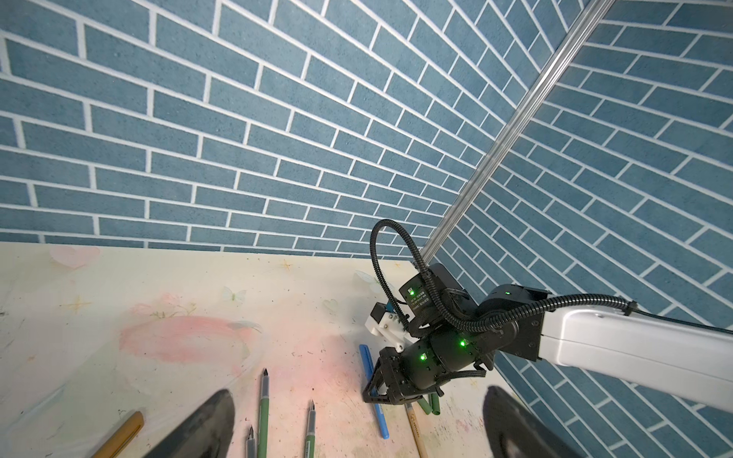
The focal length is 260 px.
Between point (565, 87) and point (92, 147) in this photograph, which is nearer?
point (92, 147)

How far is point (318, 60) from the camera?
1.311 feet

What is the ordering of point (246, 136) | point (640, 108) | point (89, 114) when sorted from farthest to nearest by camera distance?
point (640, 108) → point (246, 136) → point (89, 114)

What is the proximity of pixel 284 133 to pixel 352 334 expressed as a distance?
14.78 inches

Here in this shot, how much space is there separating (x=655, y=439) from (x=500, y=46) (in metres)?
0.775

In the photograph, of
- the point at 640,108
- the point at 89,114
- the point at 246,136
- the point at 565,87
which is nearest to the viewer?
the point at 89,114

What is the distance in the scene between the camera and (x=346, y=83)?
1.445 feet

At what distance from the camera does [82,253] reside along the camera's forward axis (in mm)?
388

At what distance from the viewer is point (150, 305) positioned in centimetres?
37.8

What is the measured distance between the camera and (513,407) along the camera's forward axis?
7.8cm

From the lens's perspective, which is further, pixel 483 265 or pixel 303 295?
pixel 483 265

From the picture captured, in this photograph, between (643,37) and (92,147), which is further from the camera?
(643,37)

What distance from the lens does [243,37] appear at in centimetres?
34.0

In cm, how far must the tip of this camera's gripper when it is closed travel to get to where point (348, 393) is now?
36.9

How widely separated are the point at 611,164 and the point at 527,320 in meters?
0.532

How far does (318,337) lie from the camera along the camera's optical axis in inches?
18.65

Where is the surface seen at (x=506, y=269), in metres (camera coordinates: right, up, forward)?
(0.405, -0.062, 0.700)

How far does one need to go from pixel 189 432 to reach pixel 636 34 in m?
0.894

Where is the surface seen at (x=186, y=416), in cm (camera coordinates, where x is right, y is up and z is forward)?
(-20.3, -18.9, 30.2)

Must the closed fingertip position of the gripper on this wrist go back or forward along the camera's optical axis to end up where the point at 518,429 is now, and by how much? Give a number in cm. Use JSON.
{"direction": "back", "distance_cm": 2.3}

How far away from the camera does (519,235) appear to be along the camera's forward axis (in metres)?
0.679

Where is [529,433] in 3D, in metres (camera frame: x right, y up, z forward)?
(0.046, -0.047, 0.068)

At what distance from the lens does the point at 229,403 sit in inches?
3.51

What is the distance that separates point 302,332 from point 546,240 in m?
0.611

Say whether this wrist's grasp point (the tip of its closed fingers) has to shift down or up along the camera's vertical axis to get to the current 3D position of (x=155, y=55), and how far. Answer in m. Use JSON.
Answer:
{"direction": "up", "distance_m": 0.265}

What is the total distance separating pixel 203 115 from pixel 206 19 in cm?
10.8

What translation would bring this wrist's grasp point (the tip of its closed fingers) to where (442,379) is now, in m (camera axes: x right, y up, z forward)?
(0.104, -0.106, 0.223)
